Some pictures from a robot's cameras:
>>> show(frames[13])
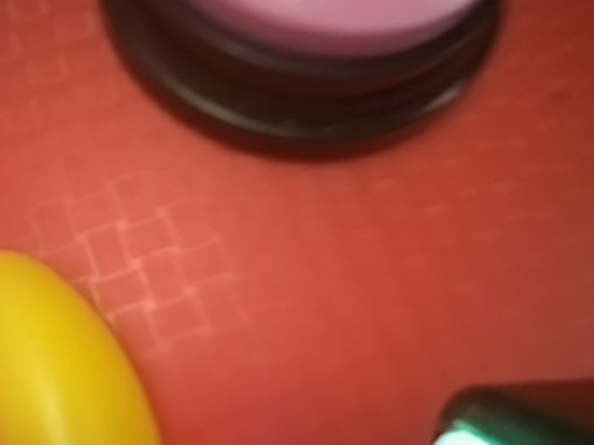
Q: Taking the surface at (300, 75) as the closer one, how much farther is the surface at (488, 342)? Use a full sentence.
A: Depth-wise, the surface at (488, 342) exceeds the surface at (300, 75) by 0.021 metres.
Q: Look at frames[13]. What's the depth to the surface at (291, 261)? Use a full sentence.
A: The depth of the surface at (291, 261) is 0.118 metres.
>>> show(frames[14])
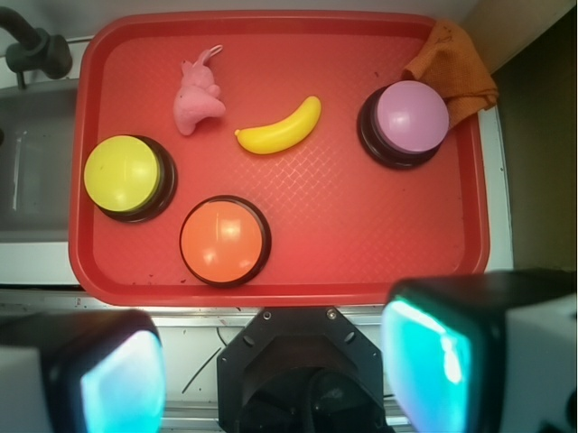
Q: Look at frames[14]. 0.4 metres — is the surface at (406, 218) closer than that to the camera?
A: Yes.
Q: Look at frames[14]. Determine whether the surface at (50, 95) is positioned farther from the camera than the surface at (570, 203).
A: Yes.
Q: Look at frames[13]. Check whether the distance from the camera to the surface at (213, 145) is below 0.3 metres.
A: Yes.
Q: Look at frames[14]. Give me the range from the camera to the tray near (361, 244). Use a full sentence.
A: The tray near (361, 244) sits 0.292 metres from the camera.
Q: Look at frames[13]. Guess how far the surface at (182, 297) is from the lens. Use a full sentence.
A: From where the picture was taken, the surface at (182, 297) is about 0.111 metres away.
